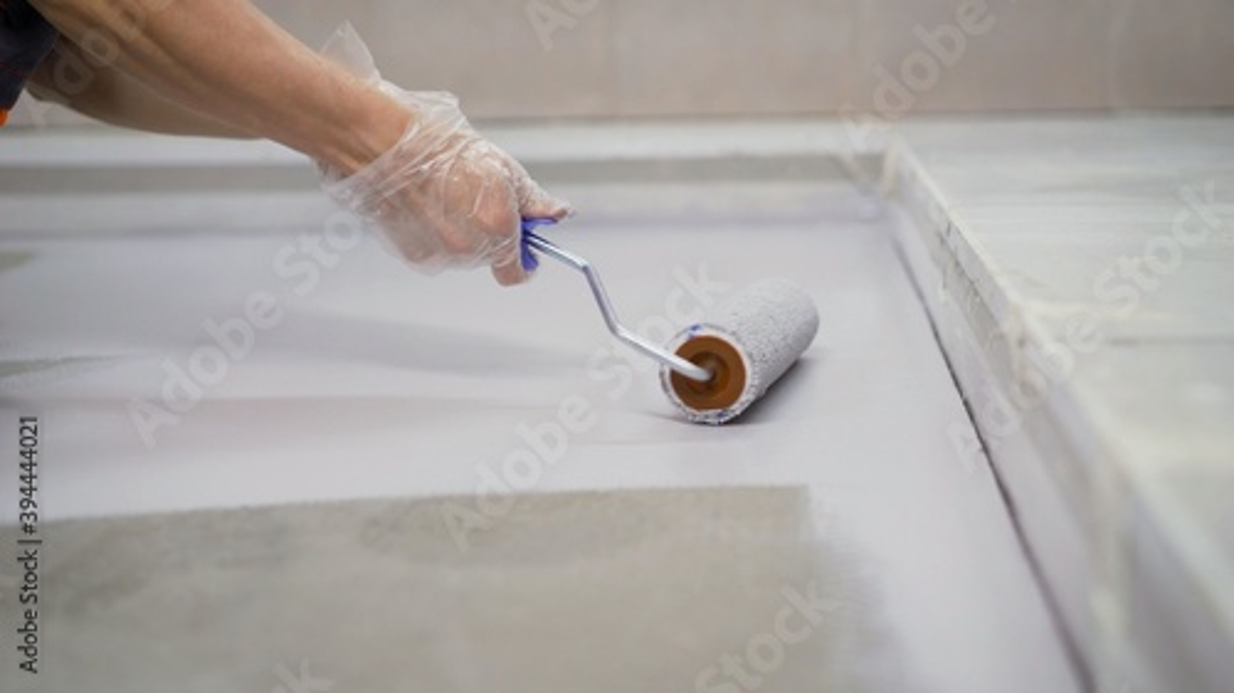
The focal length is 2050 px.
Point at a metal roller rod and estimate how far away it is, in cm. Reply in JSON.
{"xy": [613, 314], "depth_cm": 107.1}
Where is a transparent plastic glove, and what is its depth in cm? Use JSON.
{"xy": [440, 183], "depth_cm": 104.8}
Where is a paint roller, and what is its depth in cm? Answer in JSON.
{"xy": [714, 341], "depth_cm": 103.9}
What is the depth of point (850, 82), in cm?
156.0
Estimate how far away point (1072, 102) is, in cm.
156.9
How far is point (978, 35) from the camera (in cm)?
154.2
